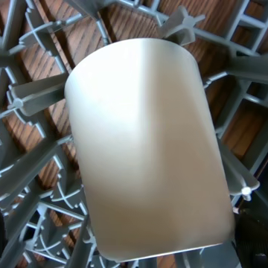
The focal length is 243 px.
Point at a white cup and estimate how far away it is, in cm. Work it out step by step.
Position in the image: (144, 141)
Edge pixels: (125, 40), (169, 253)
Span in the image = √((169 − 125)² + (253 − 40)²) = 217 px
Real span ≈ 8.4 cm
Depth = focal length × real span / span in the image = 243 × 8.4 / 217 = 9.4 cm
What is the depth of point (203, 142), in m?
0.097
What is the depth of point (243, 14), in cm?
15.8
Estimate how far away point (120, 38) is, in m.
0.174
